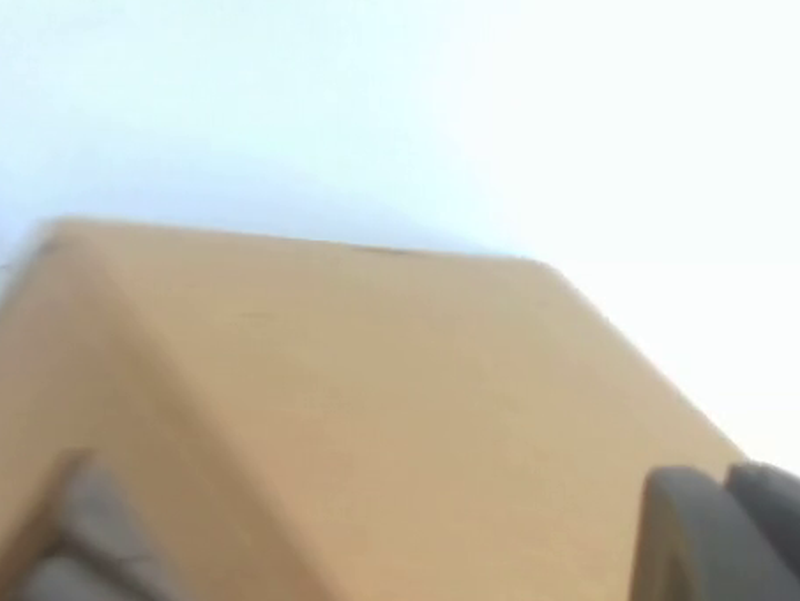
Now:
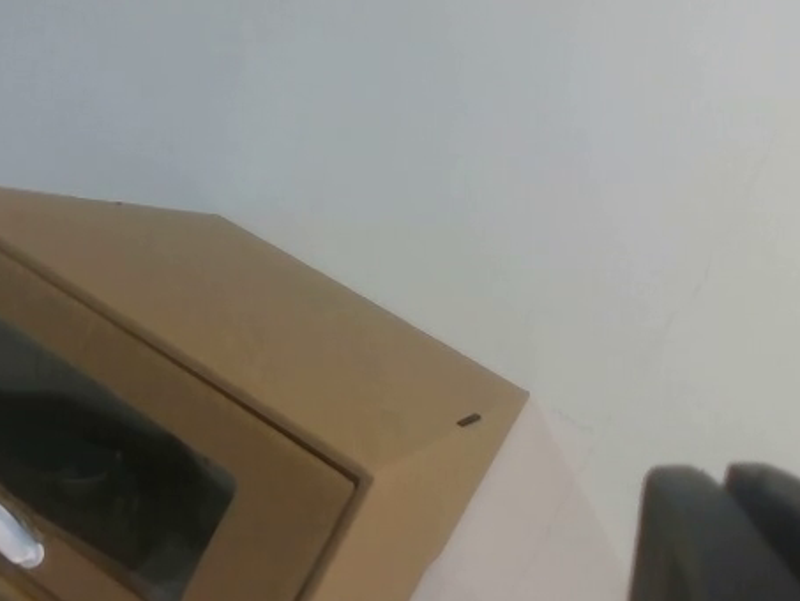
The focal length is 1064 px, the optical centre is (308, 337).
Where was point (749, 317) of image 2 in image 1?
out of view
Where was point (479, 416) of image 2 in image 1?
out of view
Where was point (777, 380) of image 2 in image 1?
out of view
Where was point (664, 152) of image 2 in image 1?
out of view
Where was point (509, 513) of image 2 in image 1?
out of view
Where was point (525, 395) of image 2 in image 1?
out of view
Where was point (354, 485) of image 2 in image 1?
out of view
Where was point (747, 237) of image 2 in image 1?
out of view
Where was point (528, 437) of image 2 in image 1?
out of view
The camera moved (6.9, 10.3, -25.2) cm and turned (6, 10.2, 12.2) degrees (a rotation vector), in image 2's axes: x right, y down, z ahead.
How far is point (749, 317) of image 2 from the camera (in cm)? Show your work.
Same point in image 1: out of view, so can't triangulate
Depth ≈ 72.3 cm
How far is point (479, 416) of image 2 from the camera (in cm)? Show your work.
Same point in image 1: out of view, so can't triangulate
Depth ≈ 65.1 cm
